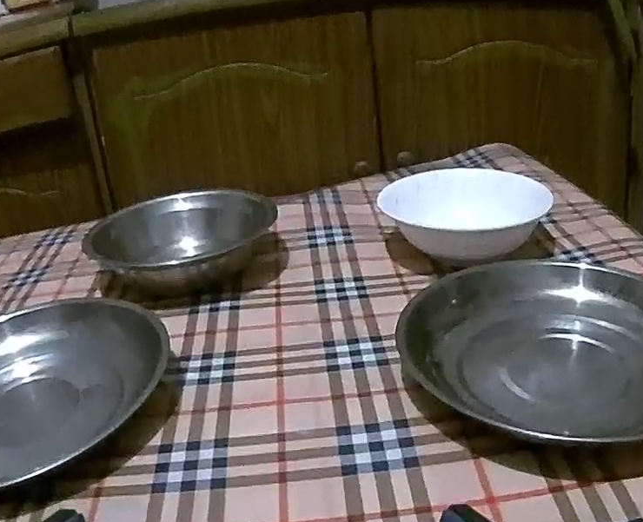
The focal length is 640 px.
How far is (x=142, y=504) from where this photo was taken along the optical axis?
30.3 cm

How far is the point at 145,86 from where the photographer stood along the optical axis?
0.809 meters

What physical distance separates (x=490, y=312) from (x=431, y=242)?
0.095 meters

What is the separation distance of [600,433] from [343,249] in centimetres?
30.8

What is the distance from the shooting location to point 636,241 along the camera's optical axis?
53.0 cm

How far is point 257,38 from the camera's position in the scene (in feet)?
2.600

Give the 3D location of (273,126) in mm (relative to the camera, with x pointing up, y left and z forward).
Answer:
(177, 60, 836)

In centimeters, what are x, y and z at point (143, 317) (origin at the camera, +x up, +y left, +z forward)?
(-3.7, 12.1, 43.0)

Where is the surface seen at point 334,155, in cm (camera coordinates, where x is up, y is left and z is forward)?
(14.0, -1.9, 85.3)

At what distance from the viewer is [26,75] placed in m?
0.771

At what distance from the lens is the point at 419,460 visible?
0.318 meters

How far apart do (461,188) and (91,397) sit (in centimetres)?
37.7

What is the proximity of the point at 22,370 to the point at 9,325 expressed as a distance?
43 millimetres

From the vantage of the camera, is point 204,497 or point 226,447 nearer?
point 204,497

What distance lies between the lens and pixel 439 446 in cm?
32.6

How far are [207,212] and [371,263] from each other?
160mm

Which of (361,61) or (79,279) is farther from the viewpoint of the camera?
(361,61)

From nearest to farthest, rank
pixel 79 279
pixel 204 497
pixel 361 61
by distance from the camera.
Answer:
pixel 204 497, pixel 79 279, pixel 361 61

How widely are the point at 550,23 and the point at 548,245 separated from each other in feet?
1.322

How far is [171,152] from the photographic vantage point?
0.843 metres

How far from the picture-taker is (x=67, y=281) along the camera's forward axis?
22.41 inches

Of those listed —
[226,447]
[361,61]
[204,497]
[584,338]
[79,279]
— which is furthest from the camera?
[361,61]

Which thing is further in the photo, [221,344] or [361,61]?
[361,61]
